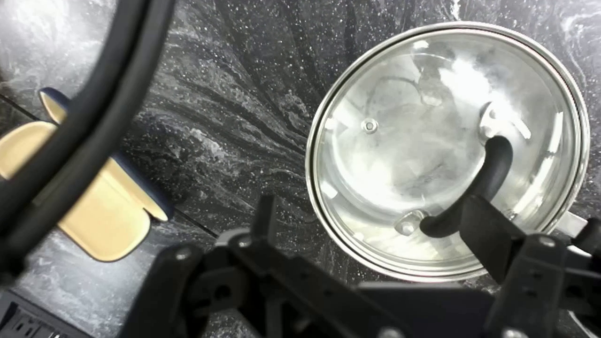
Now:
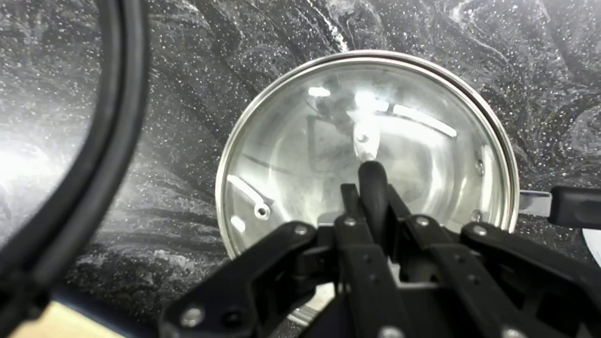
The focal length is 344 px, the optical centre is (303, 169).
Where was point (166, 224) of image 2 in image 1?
[213, 108]
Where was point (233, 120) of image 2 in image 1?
[321, 33]
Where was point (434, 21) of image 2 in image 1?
[546, 22]
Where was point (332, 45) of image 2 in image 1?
[446, 3]
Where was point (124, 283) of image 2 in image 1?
[150, 147]
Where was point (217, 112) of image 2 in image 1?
[309, 20]
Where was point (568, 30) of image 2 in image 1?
out of view
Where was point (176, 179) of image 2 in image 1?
[241, 69]
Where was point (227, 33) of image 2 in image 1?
out of view
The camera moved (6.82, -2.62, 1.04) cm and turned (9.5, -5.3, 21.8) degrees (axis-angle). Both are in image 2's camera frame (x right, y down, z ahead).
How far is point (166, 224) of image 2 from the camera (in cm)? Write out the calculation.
Match in image 1: (213, 108)
Lens distortion: small
Corrected for the turn = (213, 108) rotated by (-9.5, 5.3, -21.8) degrees = (241, 196)
Disparity in x = 241 - 166 = 75 px
Pixels from centre = 241 - 303 = -62 px
Depth = (focal length * move right - pixels from centre * move ahead) / disparity = (344 * 6.82 - (-62) * 1.04) / 75 = (2346.08 - (-64.48)) / 75 = 2410.56 / 75 = 32.1 cm
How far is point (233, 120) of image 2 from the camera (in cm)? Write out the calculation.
Match in image 1: (321, 33)
Lens distortion: small
Corrected for the turn = (321, 33) rotated by (-9.5, 5.3, -21.8) degrees = (312, 91)
Disparity in x = 312 - 233 = 79 px
Pixels from centre = 312 - 303 = 9 px
Depth = (focal length * move right - pixels from centre * move ahead) / disparity = (344 * 6.82 - 9 * 1.04) / 79 = (2346.08 - 9.36) / 79 = 2336.72 / 79 = 29.6 cm
